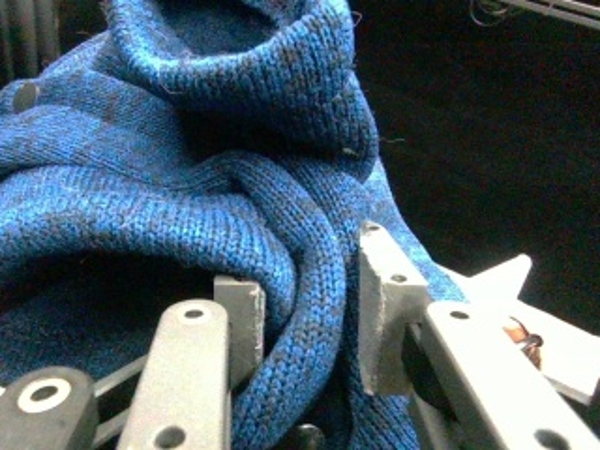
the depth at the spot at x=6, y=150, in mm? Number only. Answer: 82
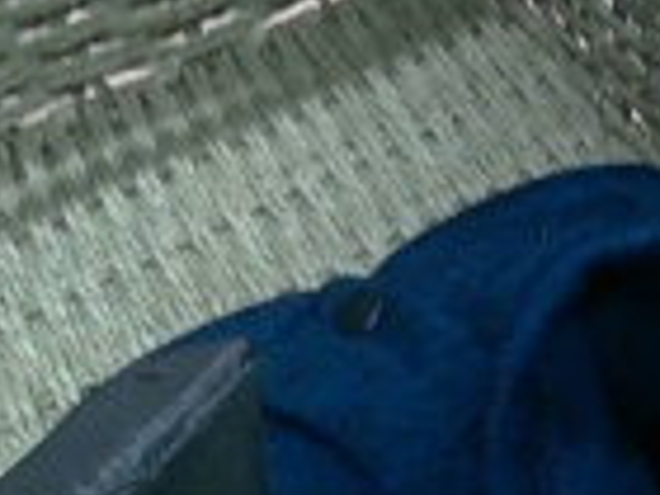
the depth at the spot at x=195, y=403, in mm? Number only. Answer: 85
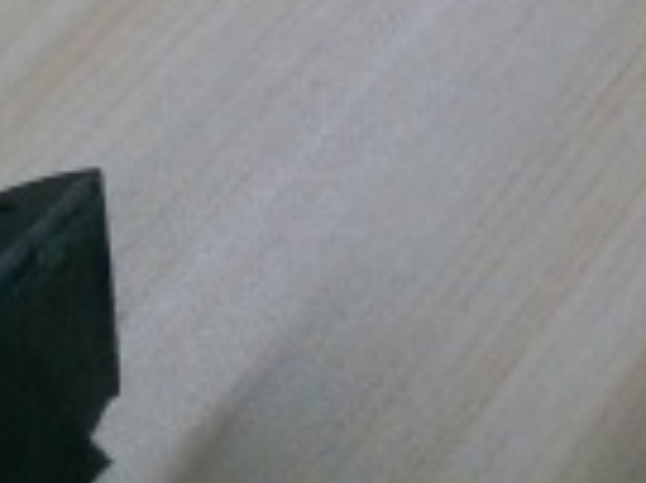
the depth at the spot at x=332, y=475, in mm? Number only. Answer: 121
